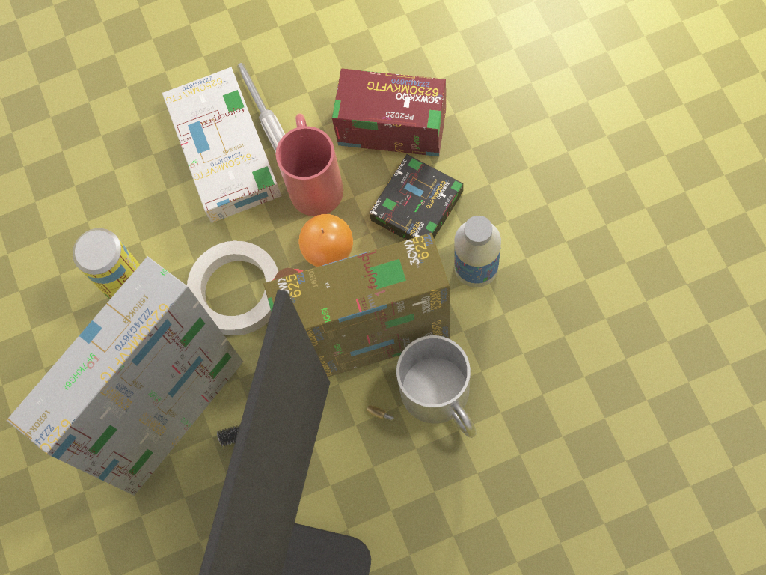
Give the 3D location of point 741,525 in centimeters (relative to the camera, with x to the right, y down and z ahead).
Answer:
(38.4, 25.5, 117.1)

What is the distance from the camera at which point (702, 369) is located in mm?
1227

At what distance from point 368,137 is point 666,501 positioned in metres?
0.537

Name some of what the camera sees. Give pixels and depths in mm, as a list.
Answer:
- box (370, 303): 1068 mm
- bottle (476, 251): 1182 mm

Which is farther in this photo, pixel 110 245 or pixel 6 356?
pixel 6 356

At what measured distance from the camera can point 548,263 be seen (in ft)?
4.190

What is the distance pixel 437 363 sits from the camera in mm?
1244

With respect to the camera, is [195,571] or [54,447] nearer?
[54,447]

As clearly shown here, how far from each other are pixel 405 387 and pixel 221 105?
40.9 cm

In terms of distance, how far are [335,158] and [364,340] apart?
0.218 metres

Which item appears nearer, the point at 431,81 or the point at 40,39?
the point at 431,81

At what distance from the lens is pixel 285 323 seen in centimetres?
89.2

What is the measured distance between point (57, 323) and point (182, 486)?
0.251 m

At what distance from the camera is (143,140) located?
1361mm

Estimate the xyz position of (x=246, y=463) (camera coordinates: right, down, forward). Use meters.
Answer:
(-0.107, 0.138, 0.856)

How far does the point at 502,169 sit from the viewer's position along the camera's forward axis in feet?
4.324

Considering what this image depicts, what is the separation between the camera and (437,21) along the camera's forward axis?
138.7cm

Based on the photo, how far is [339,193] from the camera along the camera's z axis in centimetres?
129.8
